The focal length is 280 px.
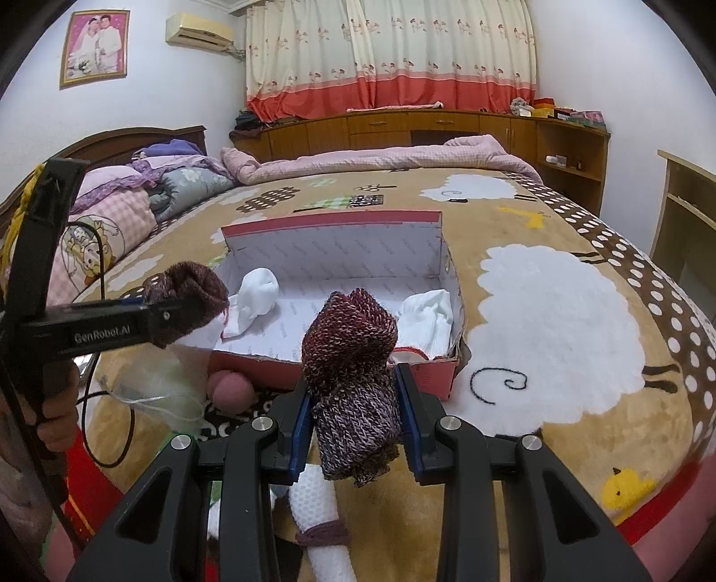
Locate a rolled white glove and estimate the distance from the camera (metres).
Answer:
(314, 498), 0.139 metres

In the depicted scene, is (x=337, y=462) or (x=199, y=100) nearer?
(x=337, y=462)

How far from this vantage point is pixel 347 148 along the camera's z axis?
215.3 cm

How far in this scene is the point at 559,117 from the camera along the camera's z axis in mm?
1247

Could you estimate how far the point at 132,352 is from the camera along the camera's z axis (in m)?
0.280

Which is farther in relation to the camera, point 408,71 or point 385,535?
point 408,71

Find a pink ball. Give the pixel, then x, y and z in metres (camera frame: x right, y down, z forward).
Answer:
(230, 387), at (-0.104, 0.070, 0.199)

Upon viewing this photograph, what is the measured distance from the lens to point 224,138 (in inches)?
81.23

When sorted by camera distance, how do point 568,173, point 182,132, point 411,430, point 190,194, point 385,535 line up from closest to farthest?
1. point 411,430
2. point 385,535
3. point 190,194
4. point 568,173
5. point 182,132

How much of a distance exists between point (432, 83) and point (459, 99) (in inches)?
11.67

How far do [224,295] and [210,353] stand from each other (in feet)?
0.188

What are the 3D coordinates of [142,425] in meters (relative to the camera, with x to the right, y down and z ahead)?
(-0.233, 0.134, 0.205)

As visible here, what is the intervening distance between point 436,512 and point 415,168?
1.116 metres

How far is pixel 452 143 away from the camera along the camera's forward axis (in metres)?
1.334

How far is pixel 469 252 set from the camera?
0.382m

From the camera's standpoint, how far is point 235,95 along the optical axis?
1.999 metres

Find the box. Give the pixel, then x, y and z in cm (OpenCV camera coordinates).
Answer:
(331, 221), at (-3.0, -8.7, 29.5)

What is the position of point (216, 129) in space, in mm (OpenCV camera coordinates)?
(-1300, -1566, 1913)

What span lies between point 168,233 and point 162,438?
0.862m

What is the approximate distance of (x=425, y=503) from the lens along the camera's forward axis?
0.463ft
